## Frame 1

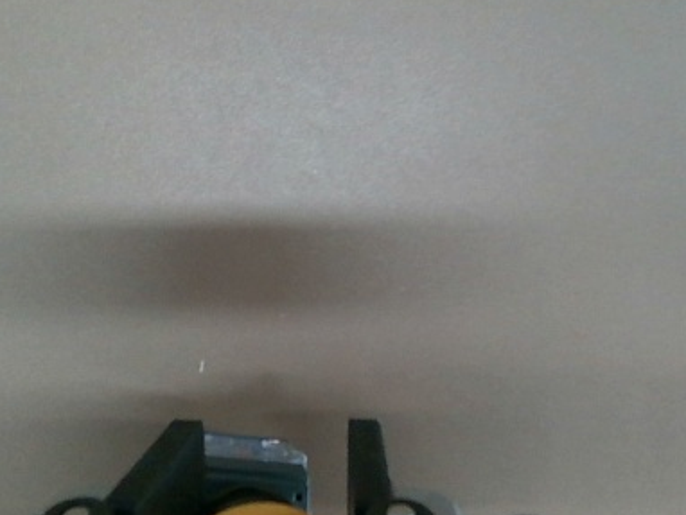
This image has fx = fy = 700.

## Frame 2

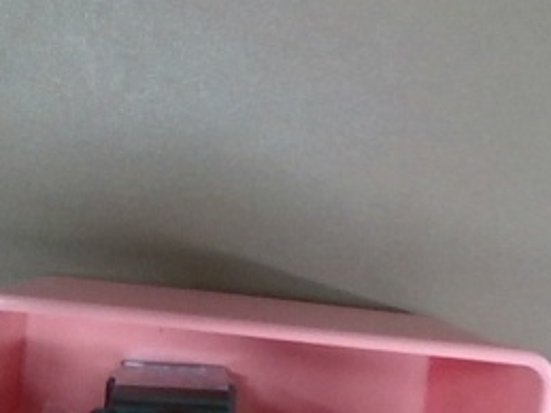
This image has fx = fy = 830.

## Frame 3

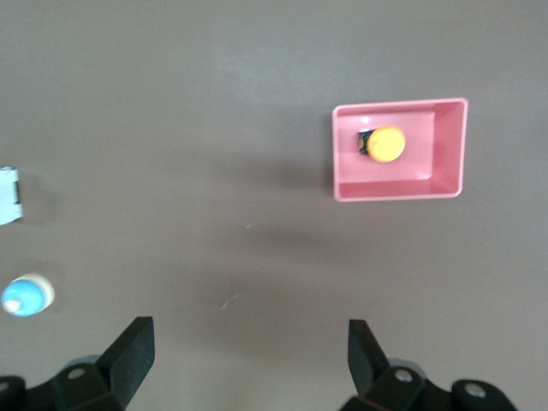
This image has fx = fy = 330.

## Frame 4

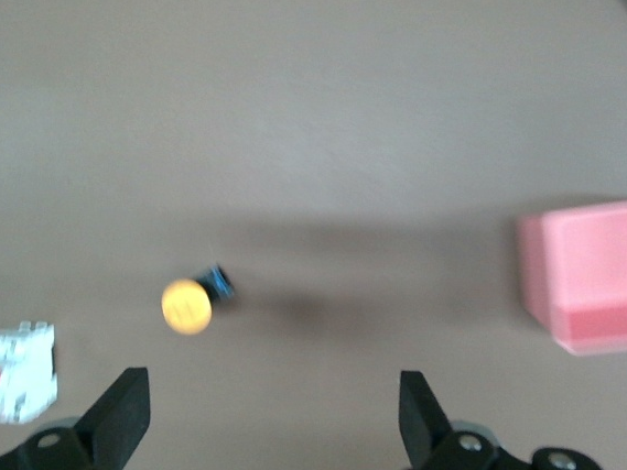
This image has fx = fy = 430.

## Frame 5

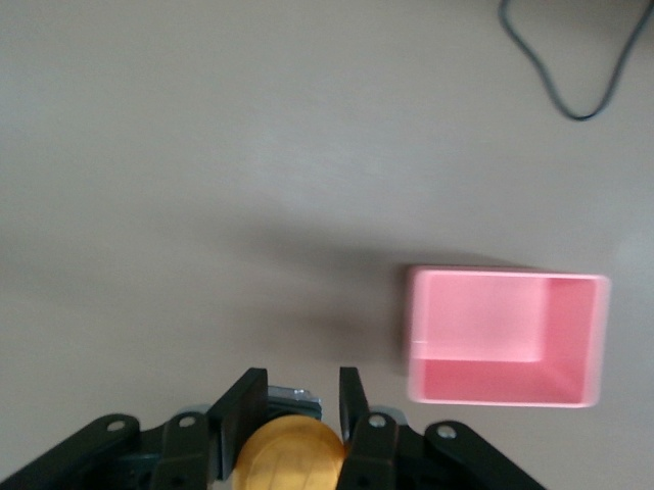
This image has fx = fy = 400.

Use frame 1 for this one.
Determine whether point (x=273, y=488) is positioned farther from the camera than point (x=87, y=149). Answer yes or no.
no
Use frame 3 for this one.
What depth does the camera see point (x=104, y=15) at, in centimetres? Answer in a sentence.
The camera is 42.6cm from point (x=104, y=15).
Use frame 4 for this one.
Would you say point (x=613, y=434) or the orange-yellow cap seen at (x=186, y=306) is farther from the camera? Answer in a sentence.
The more distant is point (x=613, y=434).
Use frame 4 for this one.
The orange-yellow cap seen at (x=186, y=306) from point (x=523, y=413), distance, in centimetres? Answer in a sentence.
I'd say 33.6cm.
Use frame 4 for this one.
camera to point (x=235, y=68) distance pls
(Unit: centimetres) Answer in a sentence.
It's 39.2cm away.
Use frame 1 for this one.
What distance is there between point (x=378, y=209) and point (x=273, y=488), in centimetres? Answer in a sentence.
I'd say 9.7cm.
